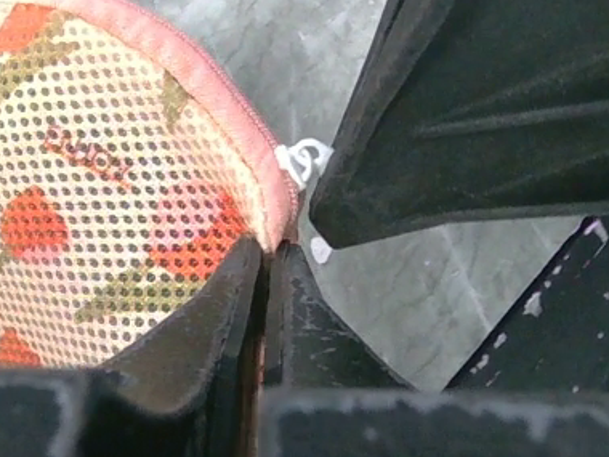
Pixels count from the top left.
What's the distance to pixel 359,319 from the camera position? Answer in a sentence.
The depth of pixel 359,319 is 27.3 centimetres.
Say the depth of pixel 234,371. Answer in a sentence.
Pixel 234,371 is at a depth of 8.3 centimetres.
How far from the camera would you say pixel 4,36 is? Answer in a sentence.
Measured from the camera, pixel 4,36 is 16.0 centimetres away.
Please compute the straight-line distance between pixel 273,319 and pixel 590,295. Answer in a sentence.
The vector from pixel 273,319 to pixel 590,295 has a length of 22.2 centimetres.
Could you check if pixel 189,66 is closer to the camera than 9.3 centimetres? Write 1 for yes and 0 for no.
0
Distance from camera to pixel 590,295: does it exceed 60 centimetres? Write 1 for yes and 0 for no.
0
